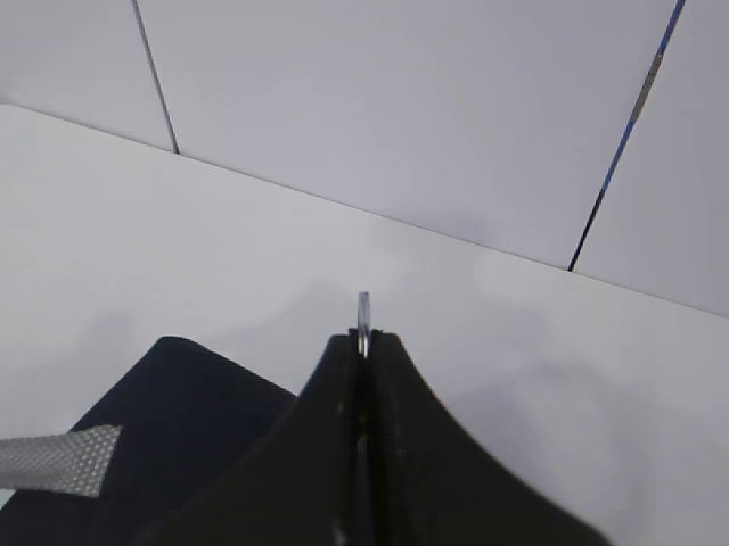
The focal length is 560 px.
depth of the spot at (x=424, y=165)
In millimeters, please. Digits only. 468
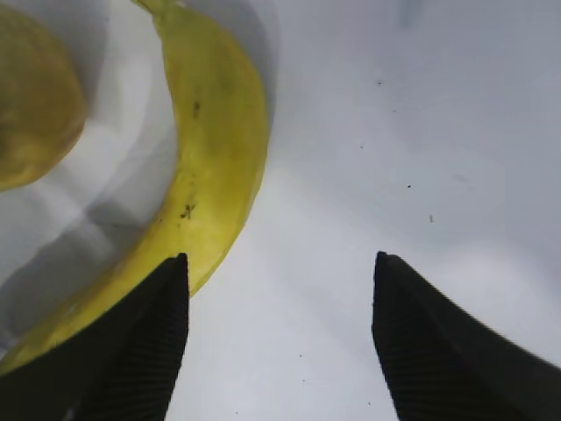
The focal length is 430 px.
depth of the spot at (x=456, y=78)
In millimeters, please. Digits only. 193
